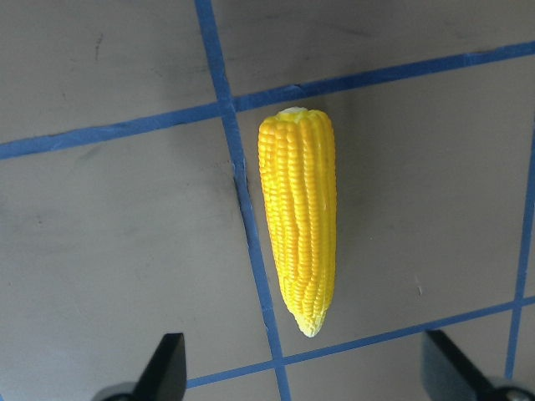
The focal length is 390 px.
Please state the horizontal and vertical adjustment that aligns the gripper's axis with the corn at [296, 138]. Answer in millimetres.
4 mm to the right, then 88 mm up
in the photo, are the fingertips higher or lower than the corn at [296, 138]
lower
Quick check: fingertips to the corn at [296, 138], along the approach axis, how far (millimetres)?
84 mm
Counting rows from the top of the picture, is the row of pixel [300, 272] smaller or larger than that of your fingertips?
smaller
